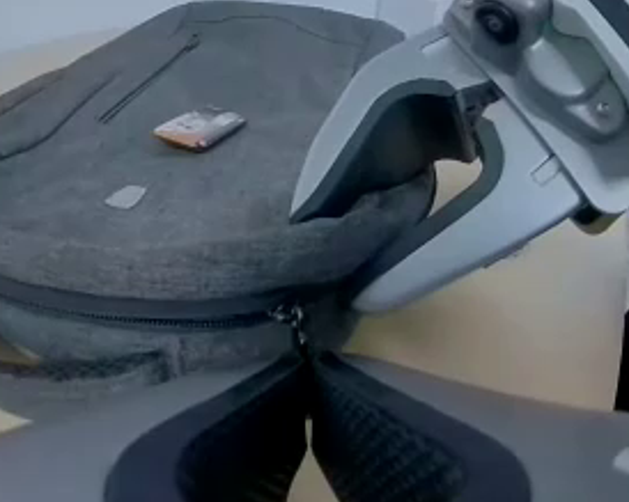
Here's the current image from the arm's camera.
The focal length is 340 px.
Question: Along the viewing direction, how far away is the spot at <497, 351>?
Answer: 7.5in.

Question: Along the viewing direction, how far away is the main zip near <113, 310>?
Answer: 4.8in.

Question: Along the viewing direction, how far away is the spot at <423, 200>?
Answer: 6.8in.

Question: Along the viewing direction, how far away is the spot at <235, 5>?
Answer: 13.4in.

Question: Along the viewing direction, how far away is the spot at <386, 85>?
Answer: 5.6in.

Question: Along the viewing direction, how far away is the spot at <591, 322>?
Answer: 8.1in.

